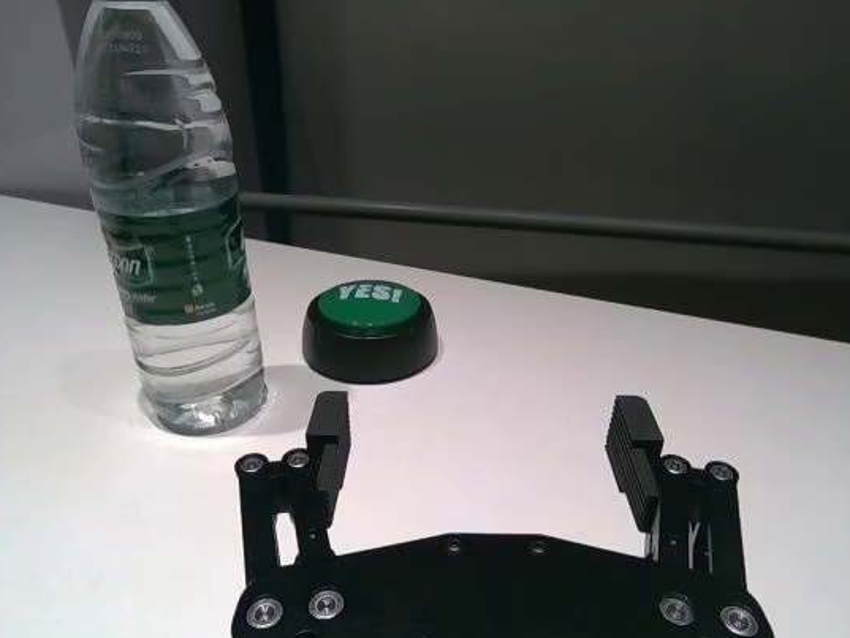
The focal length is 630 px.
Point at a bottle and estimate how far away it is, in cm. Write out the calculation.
Pixel: (152, 125)
Edge pixels: (92, 200), (234, 175)
Size in pixels = √((234 − 92)² + (200 − 175)²) = 144 px
True size ≈ 6.1 cm
Distance from the camera = focal length × true size ÷ size in pixels = 630 × 6.1 ÷ 144 = 26.7 cm
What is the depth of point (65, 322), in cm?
43.4
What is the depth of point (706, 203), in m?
0.859
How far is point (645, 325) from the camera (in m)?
0.450
